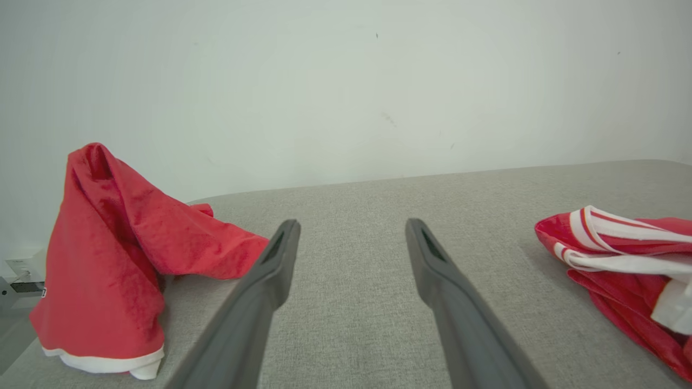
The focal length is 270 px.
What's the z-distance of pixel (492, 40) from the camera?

0.543 m.

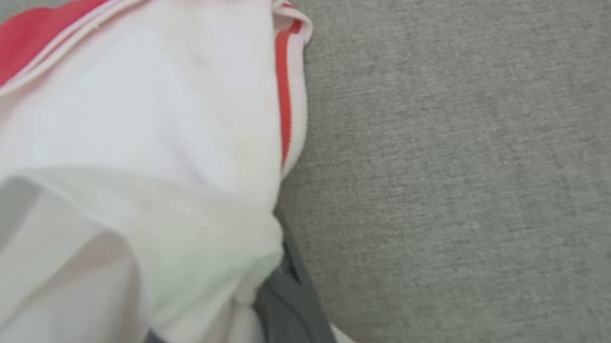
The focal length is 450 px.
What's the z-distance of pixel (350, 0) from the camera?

0.153 m.

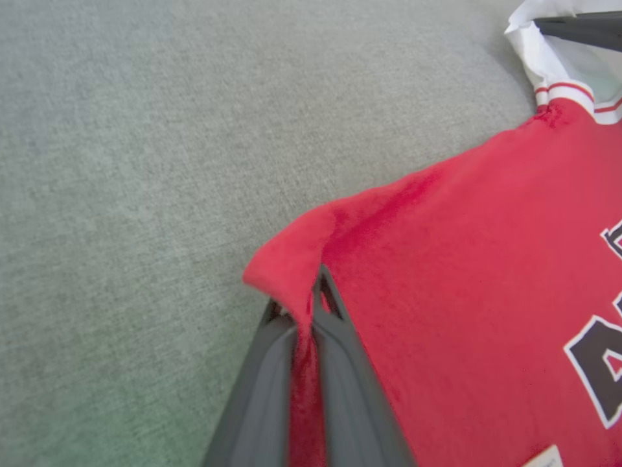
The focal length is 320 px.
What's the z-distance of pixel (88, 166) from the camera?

0.109 m.

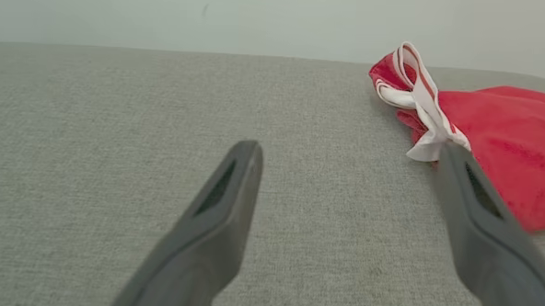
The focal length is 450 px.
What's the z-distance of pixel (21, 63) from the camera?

0.426 m.

